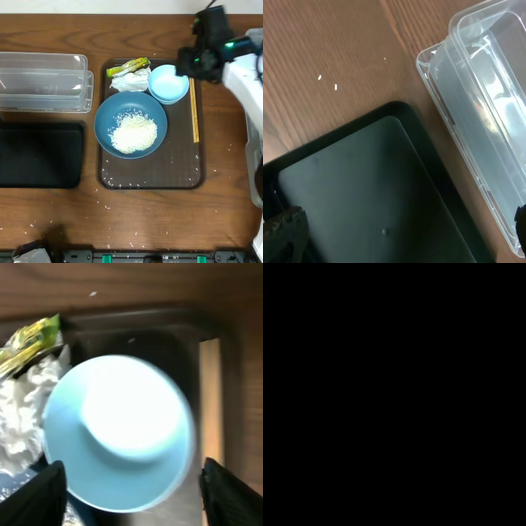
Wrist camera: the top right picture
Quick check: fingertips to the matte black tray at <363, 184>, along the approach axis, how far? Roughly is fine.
Around 6 inches to go.
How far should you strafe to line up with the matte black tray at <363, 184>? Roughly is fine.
It's 2 inches left.
